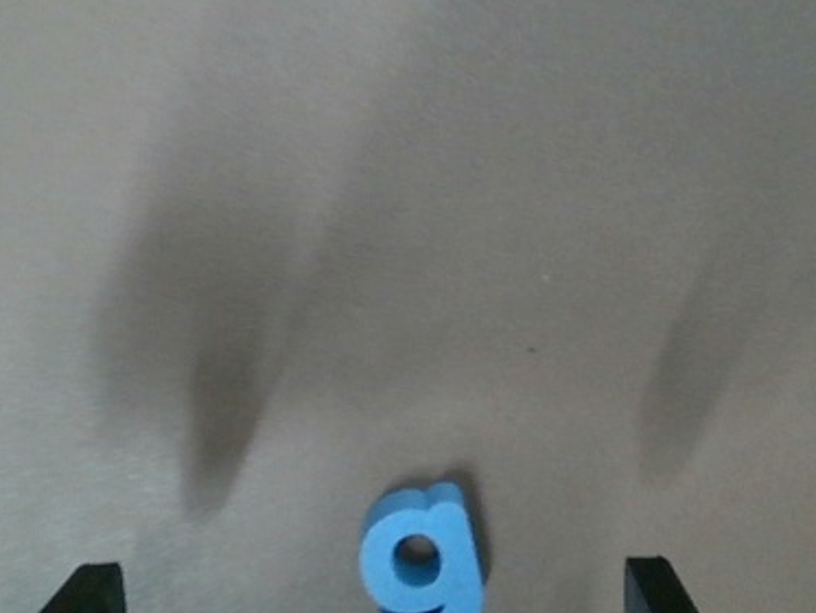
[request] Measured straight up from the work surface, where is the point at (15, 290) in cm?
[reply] approximately 0.0 cm
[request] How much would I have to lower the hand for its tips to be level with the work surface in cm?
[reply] approximately 1.6 cm
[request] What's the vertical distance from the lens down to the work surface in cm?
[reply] approximately 16.7 cm
